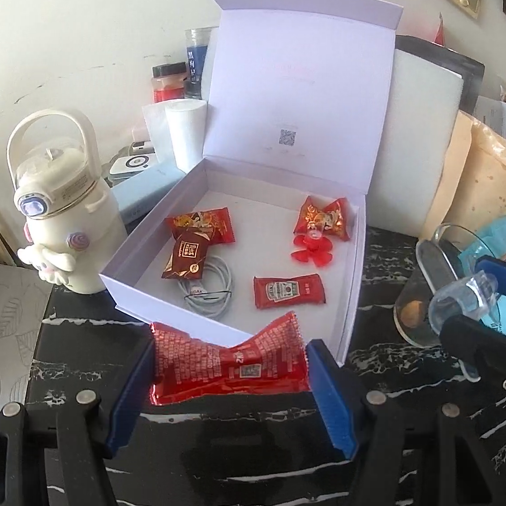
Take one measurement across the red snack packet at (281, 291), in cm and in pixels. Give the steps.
Real size ≈ 7.3 cm
Endpoints: (254, 293), (324, 289)
Size in pixels = √((324 - 254)² + (293 - 289)²) = 70 px
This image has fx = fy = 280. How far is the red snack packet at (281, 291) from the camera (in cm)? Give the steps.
Distance from the camera = focal length · real size / size in pixels = 280 · 7.3 / 70 = 29.2 cm
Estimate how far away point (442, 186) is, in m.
0.270
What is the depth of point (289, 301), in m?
0.266
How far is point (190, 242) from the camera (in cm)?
28.7
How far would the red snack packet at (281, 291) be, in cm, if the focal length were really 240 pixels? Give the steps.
Distance from the camera = focal length · real size / size in pixels = 240 · 7.3 / 70 = 25.0 cm
